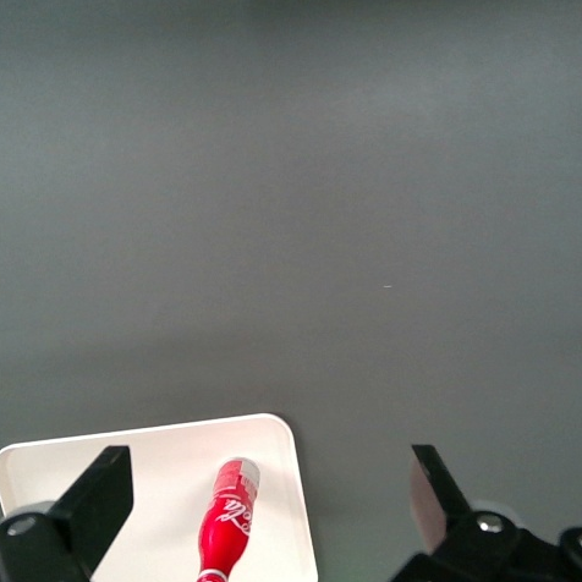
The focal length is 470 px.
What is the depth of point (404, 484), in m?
0.579
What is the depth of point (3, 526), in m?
0.097
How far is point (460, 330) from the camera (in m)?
0.537
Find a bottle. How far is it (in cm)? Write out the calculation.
Pixel: (225, 526)
Edge pixels: (204, 518), (250, 526)
Apparent size = √((250 - 204)² + (526 - 518)²) = 47 px
Real size ≈ 4.7 cm
Distance = focal length × real size / apparent size = 470 × 4.7 / 47 = 47.0 cm
